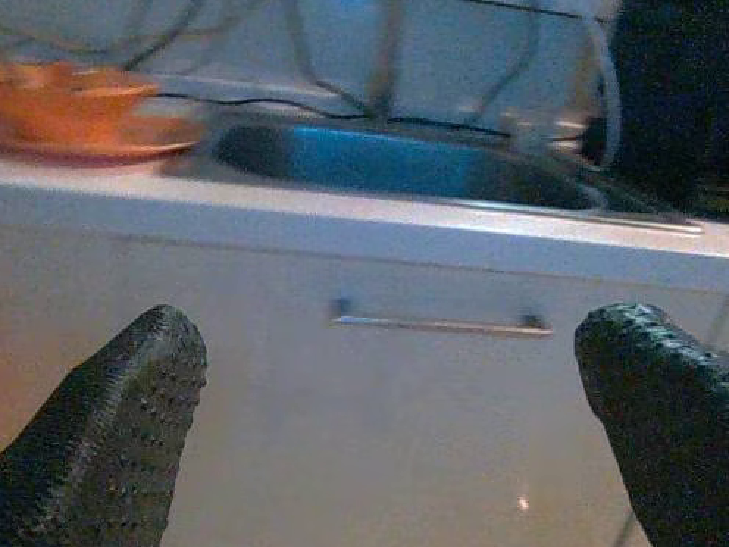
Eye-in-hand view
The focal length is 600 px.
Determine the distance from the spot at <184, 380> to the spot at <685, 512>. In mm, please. 71 mm.
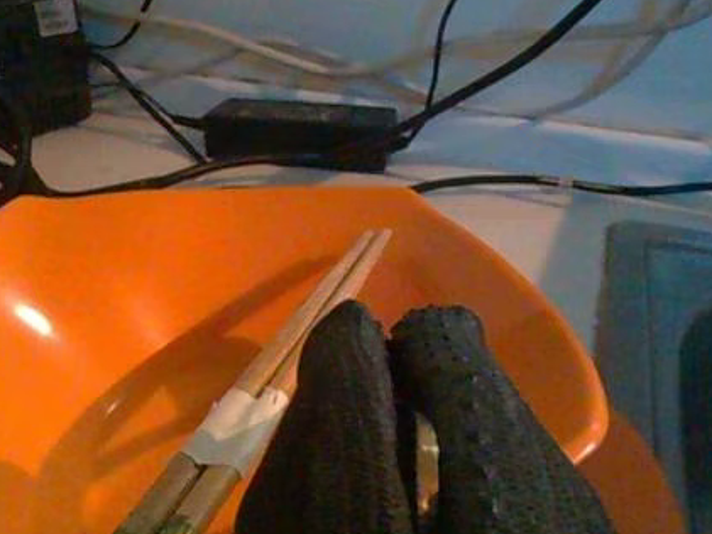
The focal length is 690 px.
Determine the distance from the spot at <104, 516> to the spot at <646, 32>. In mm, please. 394 mm.
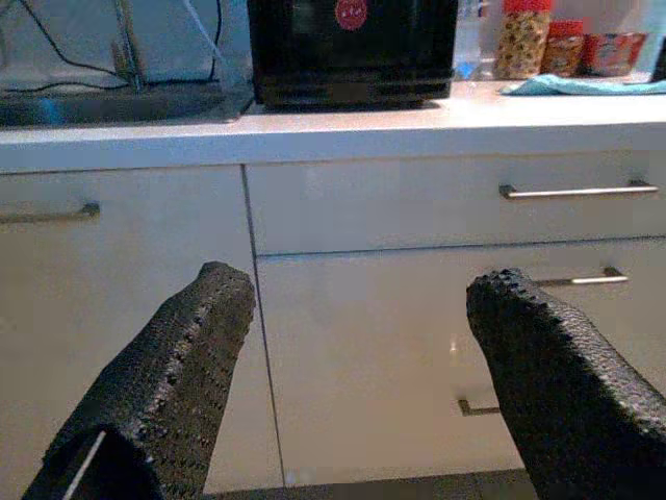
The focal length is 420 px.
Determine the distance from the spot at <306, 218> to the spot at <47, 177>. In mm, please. 302 mm.
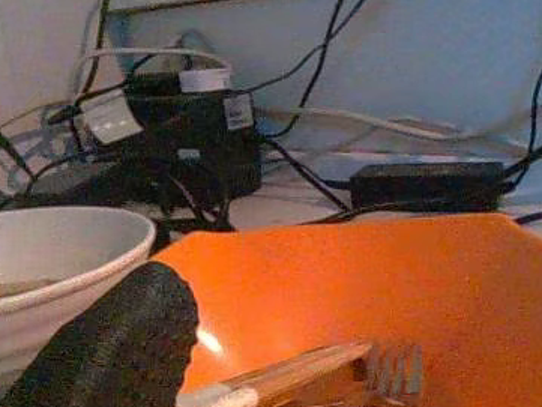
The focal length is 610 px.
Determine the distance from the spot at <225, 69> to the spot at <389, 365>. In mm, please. 436 mm.
